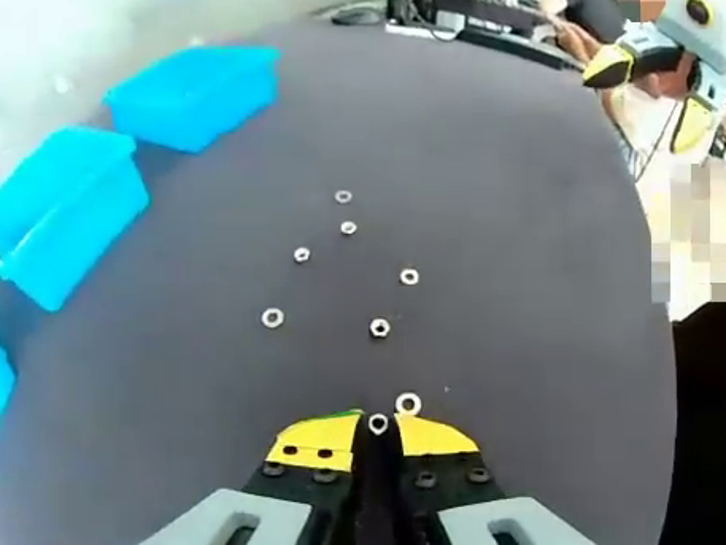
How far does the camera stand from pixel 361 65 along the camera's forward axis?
1.139 ft

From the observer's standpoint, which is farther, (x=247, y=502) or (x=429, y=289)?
(x=429, y=289)

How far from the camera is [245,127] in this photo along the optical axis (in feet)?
0.837

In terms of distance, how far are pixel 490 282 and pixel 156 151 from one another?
28.0 cm

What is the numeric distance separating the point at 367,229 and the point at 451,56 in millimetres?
367

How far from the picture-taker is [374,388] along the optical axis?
132 mm

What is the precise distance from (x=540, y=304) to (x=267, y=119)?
0.826 ft

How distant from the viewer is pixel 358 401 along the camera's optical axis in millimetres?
128

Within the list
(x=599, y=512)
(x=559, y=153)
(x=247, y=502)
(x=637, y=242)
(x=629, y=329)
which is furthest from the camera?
(x=559, y=153)

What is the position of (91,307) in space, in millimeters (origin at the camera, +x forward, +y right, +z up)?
(149, -159, -21)

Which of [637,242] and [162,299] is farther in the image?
[637,242]

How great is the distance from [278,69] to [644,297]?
428 millimetres

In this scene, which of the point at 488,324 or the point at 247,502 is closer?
the point at 247,502

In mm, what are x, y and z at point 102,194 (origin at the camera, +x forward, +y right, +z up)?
(157, -160, 47)

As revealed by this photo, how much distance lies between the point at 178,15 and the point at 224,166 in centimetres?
48.5

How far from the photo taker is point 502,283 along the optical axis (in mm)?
163

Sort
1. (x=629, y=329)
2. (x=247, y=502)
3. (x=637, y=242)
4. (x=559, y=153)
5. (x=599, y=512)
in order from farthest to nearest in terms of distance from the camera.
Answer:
(x=559, y=153) → (x=637, y=242) → (x=629, y=329) → (x=599, y=512) → (x=247, y=502)

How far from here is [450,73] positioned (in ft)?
1.120

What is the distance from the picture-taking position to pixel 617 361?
0.438ft

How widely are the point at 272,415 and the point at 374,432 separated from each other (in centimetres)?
4.1

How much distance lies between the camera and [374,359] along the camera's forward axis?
0.139 metres

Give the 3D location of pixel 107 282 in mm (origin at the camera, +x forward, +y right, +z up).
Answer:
(160, -154, -6)

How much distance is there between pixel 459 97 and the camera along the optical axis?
0.298 m
